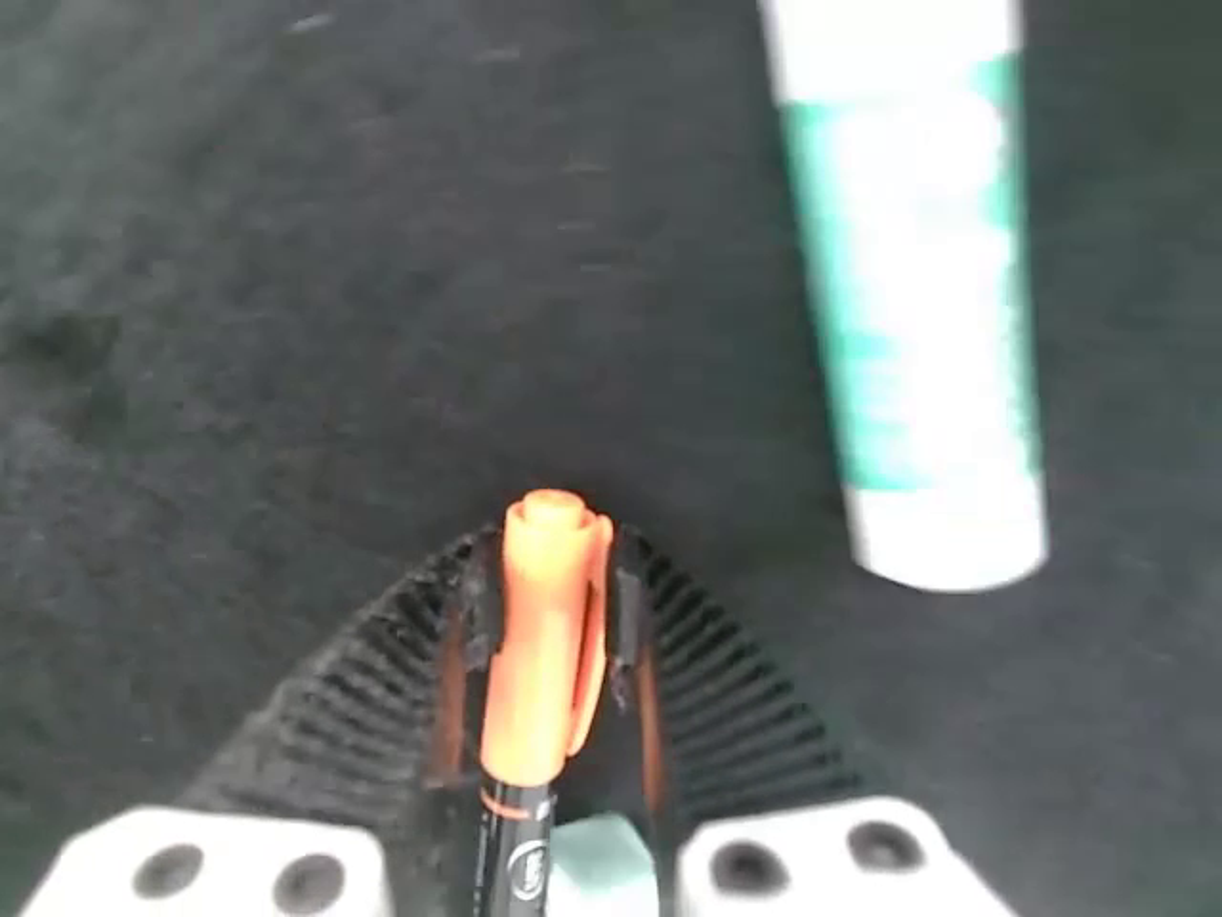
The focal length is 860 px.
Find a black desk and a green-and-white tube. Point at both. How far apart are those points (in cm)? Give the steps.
Black desk: at (289, 289), depth ≈ 11.6 cm
Green-and-white tube: at (917, 289), depth ≈ 10.7 cm
Difference across the image ≈ 8.1 cm
Depth difference = 11.6 − 10.7 = 0.9 cm
Total distance = √(difference across the image² + depth difference²) = √(8.1² + 0.9²) = 8.1 cm
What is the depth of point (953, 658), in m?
0.14
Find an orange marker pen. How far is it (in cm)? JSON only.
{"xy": [524, 686], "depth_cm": 12.2}
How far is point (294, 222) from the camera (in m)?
0.11
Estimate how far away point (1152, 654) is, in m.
0.14
